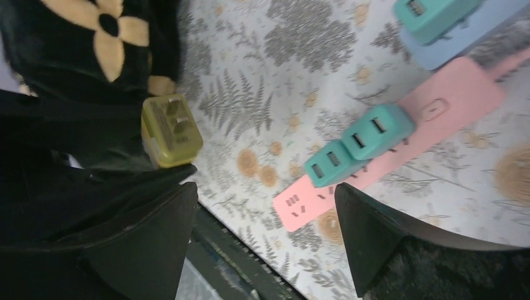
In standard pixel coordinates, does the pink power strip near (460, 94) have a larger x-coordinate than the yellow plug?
yes
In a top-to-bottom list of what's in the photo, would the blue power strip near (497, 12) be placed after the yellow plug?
no
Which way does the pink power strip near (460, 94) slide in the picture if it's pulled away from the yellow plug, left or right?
right
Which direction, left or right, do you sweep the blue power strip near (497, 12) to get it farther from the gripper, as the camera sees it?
right
